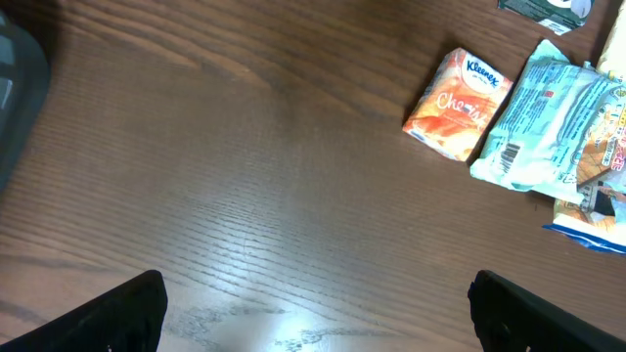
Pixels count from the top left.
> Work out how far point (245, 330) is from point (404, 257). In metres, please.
0.155
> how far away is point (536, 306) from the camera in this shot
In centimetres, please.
6.8
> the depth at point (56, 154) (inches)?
10.1
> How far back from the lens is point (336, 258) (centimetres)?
27.9
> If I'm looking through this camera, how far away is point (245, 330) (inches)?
11.1
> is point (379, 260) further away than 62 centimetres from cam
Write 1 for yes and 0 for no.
0
